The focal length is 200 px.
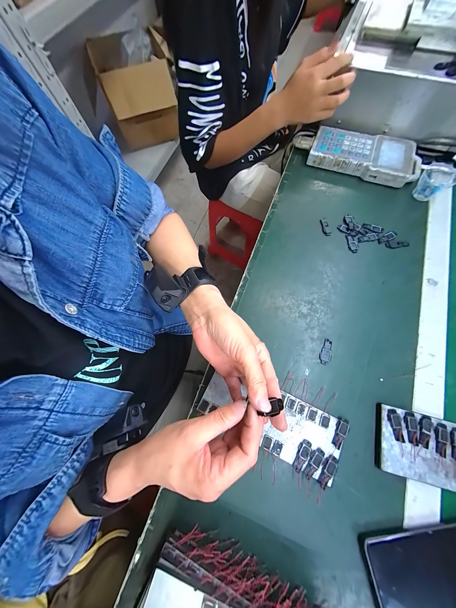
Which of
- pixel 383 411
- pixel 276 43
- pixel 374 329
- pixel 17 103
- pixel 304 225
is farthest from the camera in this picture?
pixel 276 43

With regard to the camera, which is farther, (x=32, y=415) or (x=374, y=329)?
(x=374, y=329)

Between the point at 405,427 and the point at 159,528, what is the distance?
35.4 cm

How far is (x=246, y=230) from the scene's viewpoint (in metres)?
0.870

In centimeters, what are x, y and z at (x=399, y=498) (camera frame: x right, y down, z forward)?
(21.8, 24.8, 25.1)

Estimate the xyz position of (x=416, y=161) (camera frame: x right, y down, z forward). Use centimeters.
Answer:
(40.4, -30.5, 42.1)

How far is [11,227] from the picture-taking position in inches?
4.78

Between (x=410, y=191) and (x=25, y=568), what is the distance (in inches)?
30.75

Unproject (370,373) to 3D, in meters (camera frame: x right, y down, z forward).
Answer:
(0.219, 0.106, 0.302)

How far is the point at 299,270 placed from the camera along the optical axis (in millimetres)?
365

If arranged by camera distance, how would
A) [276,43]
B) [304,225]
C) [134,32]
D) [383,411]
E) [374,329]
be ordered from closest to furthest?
[383,411]
[374,329]
[304,225]
[276,43]
[134,32]

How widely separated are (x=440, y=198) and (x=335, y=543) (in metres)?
0.592

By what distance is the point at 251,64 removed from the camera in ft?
1.557

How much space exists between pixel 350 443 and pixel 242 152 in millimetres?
668

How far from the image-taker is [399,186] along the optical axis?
413mm

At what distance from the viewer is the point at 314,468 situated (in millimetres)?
261

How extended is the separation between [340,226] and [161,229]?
0.337 m

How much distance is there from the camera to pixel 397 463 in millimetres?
259

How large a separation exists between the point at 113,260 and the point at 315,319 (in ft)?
1.011

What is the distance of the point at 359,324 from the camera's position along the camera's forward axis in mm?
329

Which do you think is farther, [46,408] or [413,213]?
[413,213]

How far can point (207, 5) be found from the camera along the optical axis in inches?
13.92

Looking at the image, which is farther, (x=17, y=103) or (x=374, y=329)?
(x=374, y=329)
